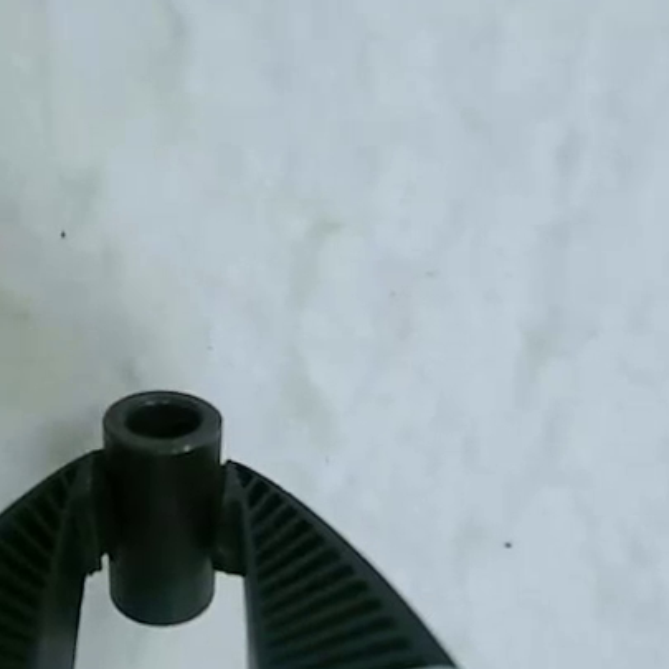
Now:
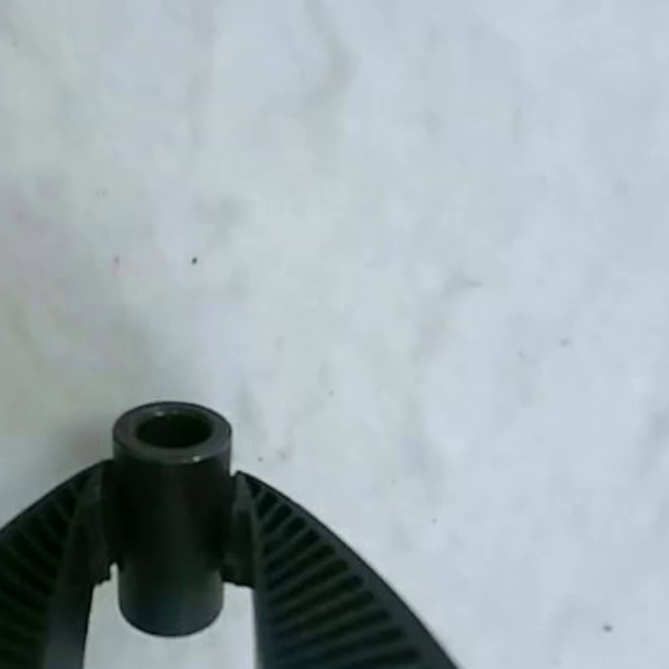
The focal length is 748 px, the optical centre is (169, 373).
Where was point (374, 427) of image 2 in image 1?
[259, 377]
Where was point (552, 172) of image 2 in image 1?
[401, 110]
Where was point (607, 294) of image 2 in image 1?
[469, 225]
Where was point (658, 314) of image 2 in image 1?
[523, 238]
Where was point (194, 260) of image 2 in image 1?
[62, 234]
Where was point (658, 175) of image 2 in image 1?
[508, 101]
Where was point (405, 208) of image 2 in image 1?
[262, 161]
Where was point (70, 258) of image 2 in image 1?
out of view
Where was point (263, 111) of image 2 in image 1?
[110, 79]
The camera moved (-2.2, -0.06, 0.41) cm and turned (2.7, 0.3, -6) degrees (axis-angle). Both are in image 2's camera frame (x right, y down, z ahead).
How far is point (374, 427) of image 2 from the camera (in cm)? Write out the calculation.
Same point in image 1: (259, 377)
Lens distortion: small
Without the rotation = (259, 377) rotated by (-2.7, -0.3, 6) degrees = (252, 421)
Shift in x = 252 − 374 = -122 px
Pixels from centre = 252 − 169 = 83 px
Depth = (focal length × move right − pixels from centre × move ahead) ÷ shift = (748 × (-2.2) − 83 × 0.41) ÷ (-122) = (-1645.6 − 34.03) ÷ (-122) = -1679.63 ÷ (-122) = 13.8 cm
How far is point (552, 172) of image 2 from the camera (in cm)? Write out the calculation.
Same point in image 1: (401, 110)
Lens distortion: small
Without the rotation = (401, 110) rotated by (-2.7, -0.3, 6) degrees = (417, 174)
Shift in x = 417 − 552 = -135 px
Pixels from centre = 417 − 169 = 248 px
Depth = (focal length × move right − pixels from centre × move ahead) ÷ shift = (748 × (-2.2) − 248 × 0.41) ÷ (-135) = (-1645.6 − 101.68) ÷ (-135) = -1747.28 ÷ (-135) = 12.9 cm
